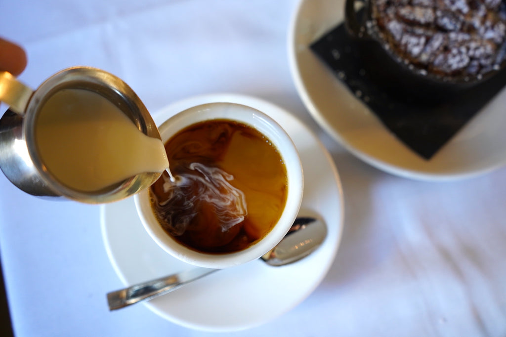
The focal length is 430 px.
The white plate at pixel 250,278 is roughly 14.0 cm across.
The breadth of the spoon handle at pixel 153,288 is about 1.0 cm.
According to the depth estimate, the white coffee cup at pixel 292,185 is 23.3 cm from the camera.
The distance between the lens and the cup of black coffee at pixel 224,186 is 25.3 cm.
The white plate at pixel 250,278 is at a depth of 25.6 cm.
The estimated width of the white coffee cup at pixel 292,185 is 8.9 cm.
